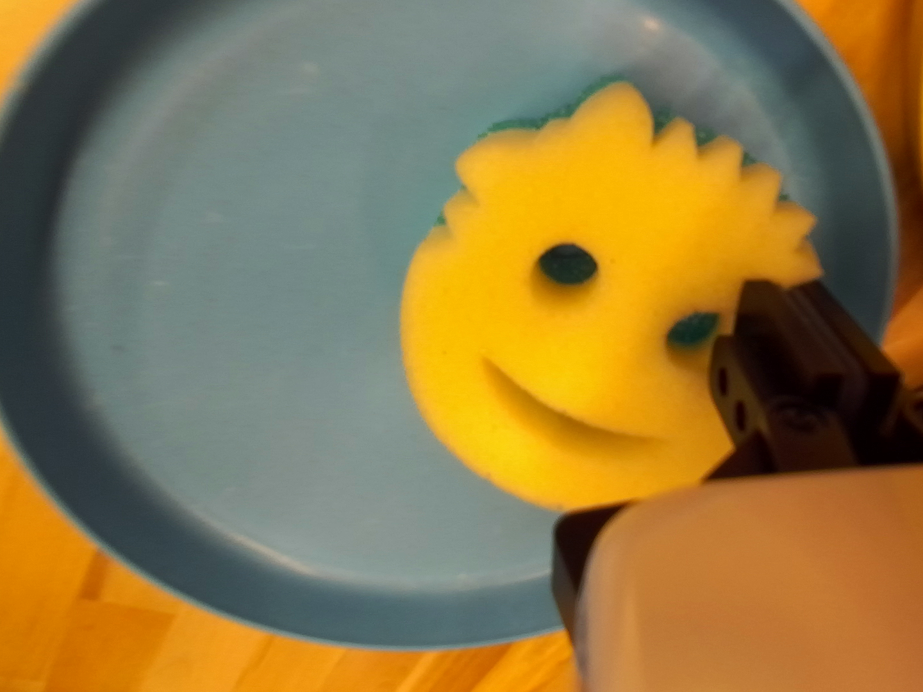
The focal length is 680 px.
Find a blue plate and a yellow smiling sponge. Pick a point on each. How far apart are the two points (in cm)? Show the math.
Blue plate: at (218, 181), depth ≈ 17.2 cm
Yellow smiling sponge: at (697, 229), depth ≈ 14.6 cm
Difference in the image plane ≈ 11.5 cm
Depth difference = 17.2 - 14.6 = 2.6 cm
Total distance = sqrt(difference in the image plane^2 + depth difference^2) = sqrt(11.5^2 + 2.6^2) = 11.8 cm
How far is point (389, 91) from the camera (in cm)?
16.6
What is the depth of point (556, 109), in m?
0.174
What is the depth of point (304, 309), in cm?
19.6
